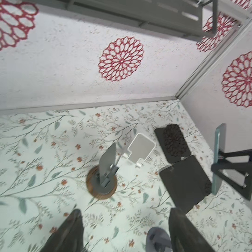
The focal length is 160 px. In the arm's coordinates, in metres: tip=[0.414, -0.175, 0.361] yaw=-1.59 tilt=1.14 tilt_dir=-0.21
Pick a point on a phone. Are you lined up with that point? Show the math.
Phone: pixel (220, 139)
Spot straight below the gripper: (68, 244)
Gap right in the picture ≈ 0.265 m
Gap up in the picture ≈ 0.170 m
Picture right, in the arm's axes = (cos(yaw), sin(yaw)) = (cos(-1.59), sin(-1.59)) = (-0.019, -1.000)
Picture up, in the arm's axes = (-sin(yaw), cos(yaw)) = (1.000, -0.019)
Move = gap right × picture right + gap up × picture up = 0.265 × (-0.019, -1.000) + 0.170 × (1.000, -0.019) = (0.165, -0.268) m
Target = tip + move = (0.414, -0.175) + (0.165, -0.268) = (0.579, -0.443) m
Distance to move = √(0.165² + (-0.268)²) = 0.315 m
Lined up (within 0.02 m)? 0.315 ≥ 0.02, so no
